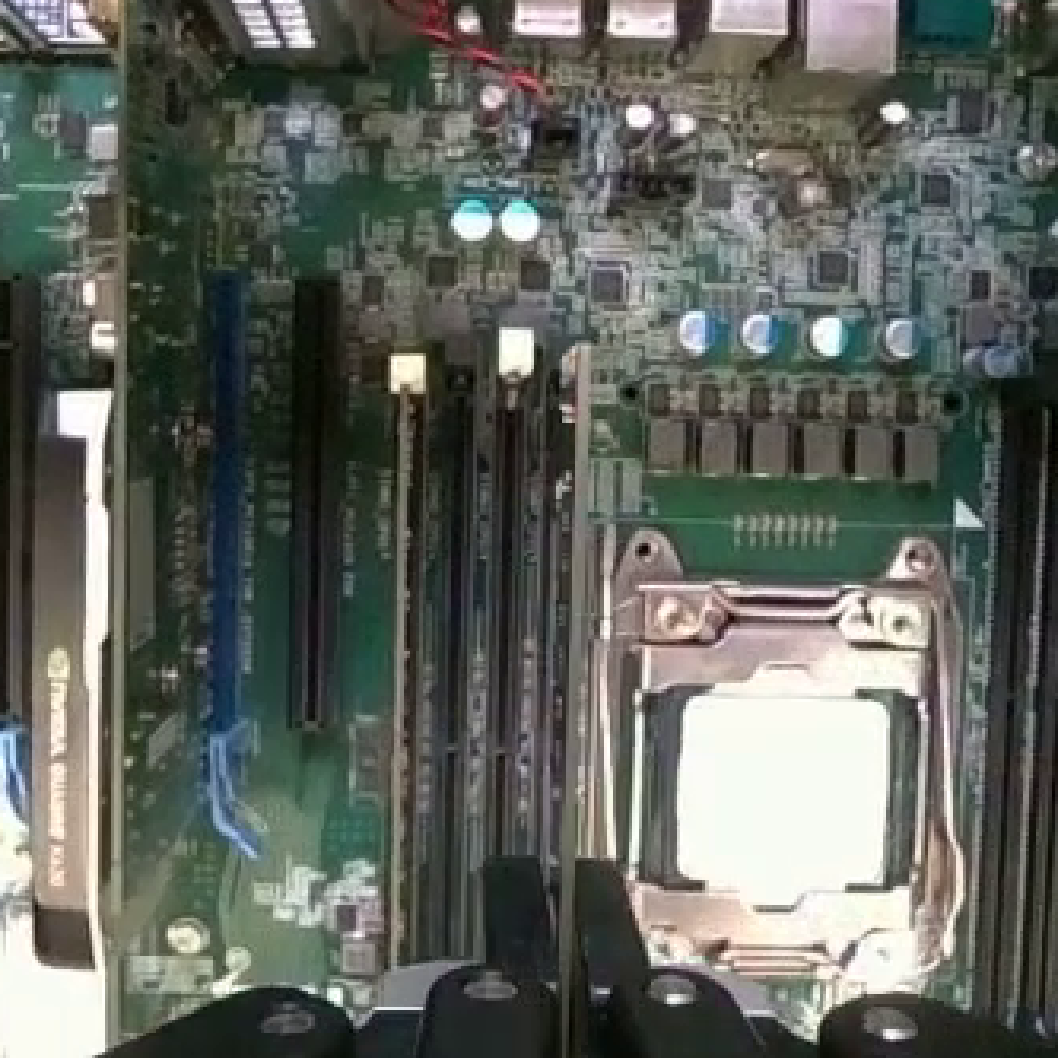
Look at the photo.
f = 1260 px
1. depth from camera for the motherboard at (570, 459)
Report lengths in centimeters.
25.0 cm
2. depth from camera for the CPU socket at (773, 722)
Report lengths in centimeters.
25.3 cm
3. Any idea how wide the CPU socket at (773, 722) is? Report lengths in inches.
2.9 in
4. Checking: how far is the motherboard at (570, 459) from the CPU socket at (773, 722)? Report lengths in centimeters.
6.7 cm
